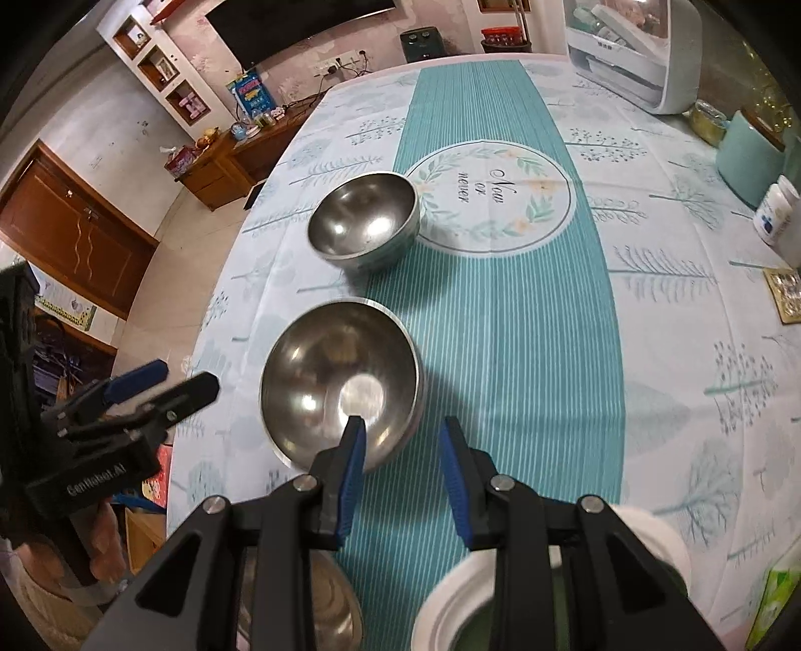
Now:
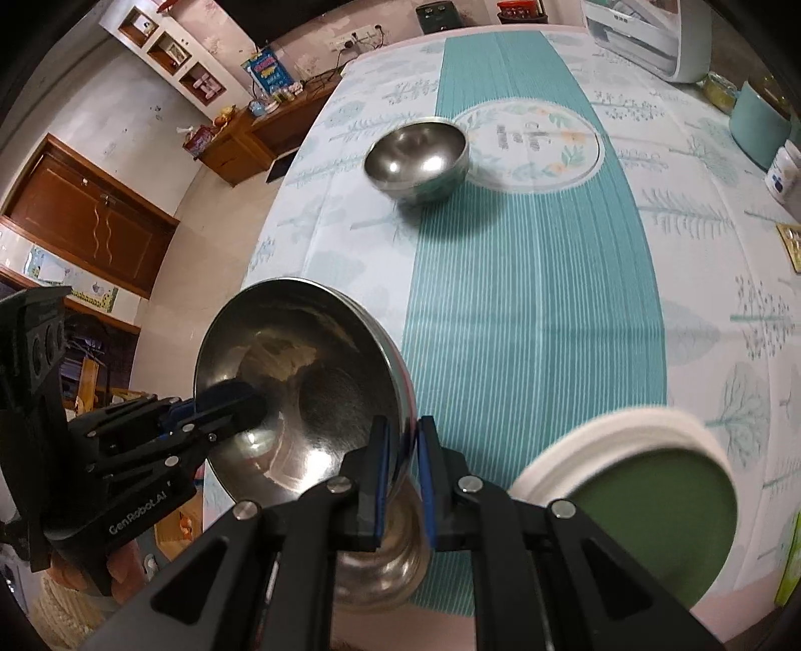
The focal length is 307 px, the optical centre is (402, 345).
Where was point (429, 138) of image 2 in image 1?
[377, 195]
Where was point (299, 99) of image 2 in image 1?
[280, 124]
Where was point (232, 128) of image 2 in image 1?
[213, 151]
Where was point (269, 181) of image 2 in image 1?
[246, 208]
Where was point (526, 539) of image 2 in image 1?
on the gripper
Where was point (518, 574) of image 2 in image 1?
on the gripper
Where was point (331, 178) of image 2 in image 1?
[285, 230]
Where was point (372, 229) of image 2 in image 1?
[319, 294]
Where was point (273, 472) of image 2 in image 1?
hidden
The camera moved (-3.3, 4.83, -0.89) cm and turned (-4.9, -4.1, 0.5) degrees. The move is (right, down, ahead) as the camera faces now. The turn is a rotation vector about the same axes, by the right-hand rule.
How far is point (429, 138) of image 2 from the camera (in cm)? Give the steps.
Same point in image 1: (377, 195)
Lens distortion: too large to triangulate
Depth ≈ 27.5 cm
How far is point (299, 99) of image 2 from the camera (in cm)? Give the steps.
Same point in image 1: (280, 124)
Lens distortion: too large to triangulate
Depth ≈ 144.6 cm
